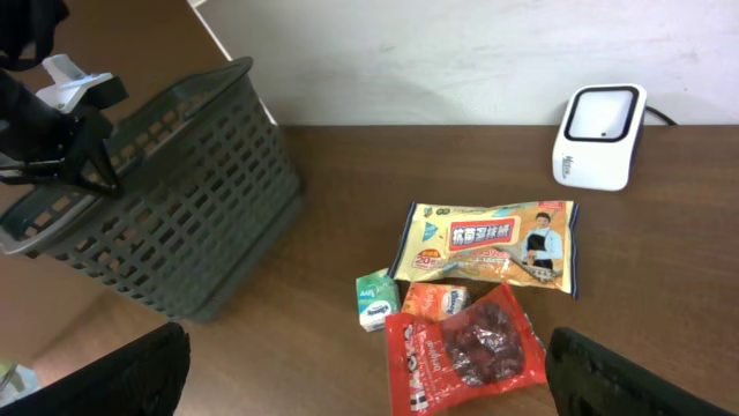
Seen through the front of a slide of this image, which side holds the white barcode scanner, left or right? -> right
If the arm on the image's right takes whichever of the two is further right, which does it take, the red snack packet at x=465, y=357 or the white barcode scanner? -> the white barcode scanner
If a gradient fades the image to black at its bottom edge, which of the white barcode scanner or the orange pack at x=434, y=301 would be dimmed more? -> the orange pack
